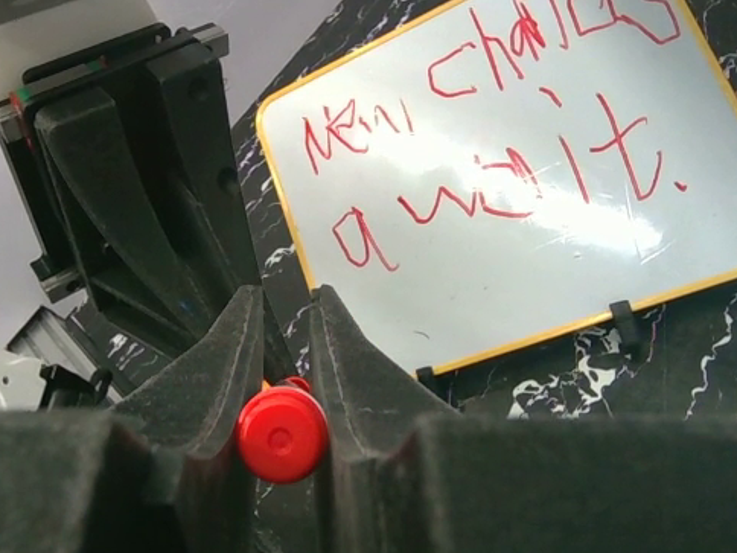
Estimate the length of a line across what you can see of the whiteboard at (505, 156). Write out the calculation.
Physical size: about 27.6 cm
Opposite edges: (431, 13), (592, 324)
Size in the image = sqrt((592 - 431)^2 + (324 - 13)^2) = 350 px
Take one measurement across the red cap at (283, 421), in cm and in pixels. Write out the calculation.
Physical size: about 1.2 cm
Opposite edges: (283, 386), (283, 483)
Size in the image = 483 - 386 = 97 px
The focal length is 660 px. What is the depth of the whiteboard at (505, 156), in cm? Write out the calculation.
Distance = focal length * physical size / size in the image = 660 * 27.6 / 350 = 52.0 cm
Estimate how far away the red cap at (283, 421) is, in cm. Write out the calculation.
Distance = focal length * physical size / size in the image = 660 * 1.2 / 97 = 8.2 cm
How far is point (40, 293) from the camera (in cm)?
90.2
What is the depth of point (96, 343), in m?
0.82
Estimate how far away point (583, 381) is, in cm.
48.2
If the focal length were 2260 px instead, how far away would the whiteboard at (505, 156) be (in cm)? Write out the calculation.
Distance = focal length * physical size / size in the image = 2260 * 27.6 / 350 = 178.2 cm
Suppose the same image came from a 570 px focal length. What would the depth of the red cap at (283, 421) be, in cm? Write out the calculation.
Distance = focal length * physical size / size in the image = 570 * 1.2 / 97 = 7.1 cm
